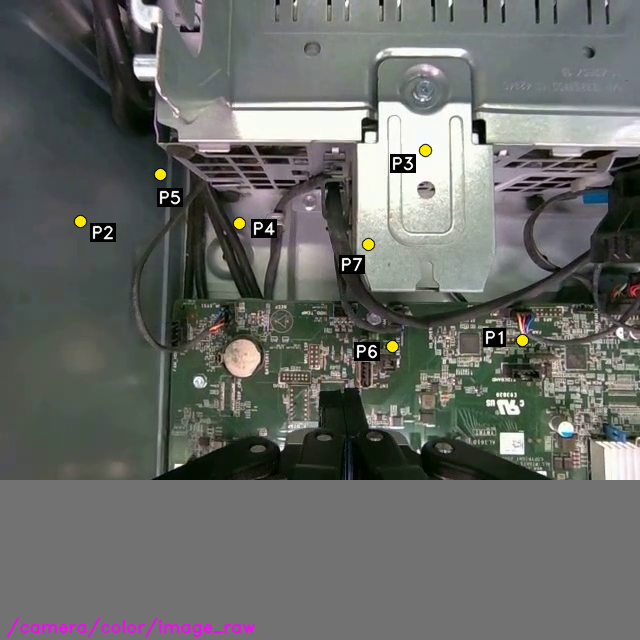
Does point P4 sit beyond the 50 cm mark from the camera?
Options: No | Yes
No
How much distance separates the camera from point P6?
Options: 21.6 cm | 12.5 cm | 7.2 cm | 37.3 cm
21.6 cm
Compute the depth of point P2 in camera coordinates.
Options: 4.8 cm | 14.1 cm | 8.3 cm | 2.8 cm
14.1 cm
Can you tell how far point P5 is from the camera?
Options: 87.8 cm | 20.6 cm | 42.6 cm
20.6 cm
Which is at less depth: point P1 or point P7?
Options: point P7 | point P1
point P7
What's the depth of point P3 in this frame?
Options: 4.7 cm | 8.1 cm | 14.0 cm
14.0 cm
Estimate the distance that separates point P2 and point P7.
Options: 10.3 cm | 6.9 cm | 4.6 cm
10.3 cm
